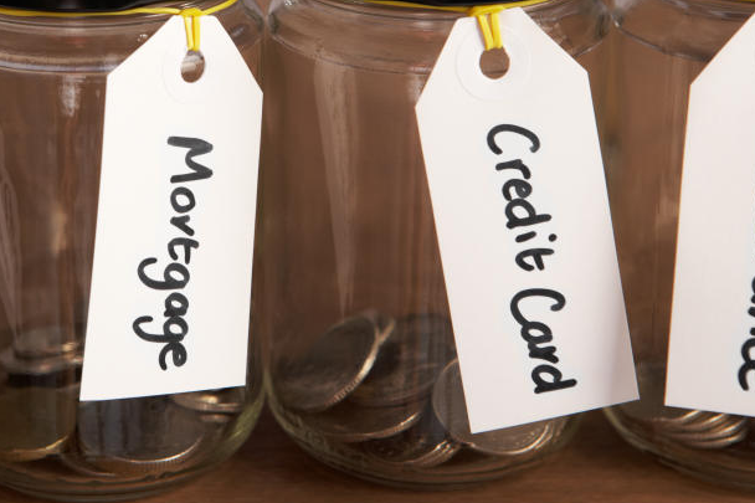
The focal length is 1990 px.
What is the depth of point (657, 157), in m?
0.427
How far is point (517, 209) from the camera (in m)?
0.393
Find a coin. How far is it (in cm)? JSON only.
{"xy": [138, 436], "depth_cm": 40.8}
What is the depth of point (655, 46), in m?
0.415
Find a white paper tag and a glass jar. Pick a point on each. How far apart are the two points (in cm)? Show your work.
White paper tag: at (524, 229), depth ~ 39.5 cm
Glass jar: at (49, 164), depth ~ 40.3 cm
Difference across the image ~ 9.6 cm
Depth difference = 40.3 - 39.5 = 0.8 cm
Total distance = sqrt(difference across the image**2 + depth difference**2) = sqrt(9.6**2 + 0.8**2) = 9.6 cm
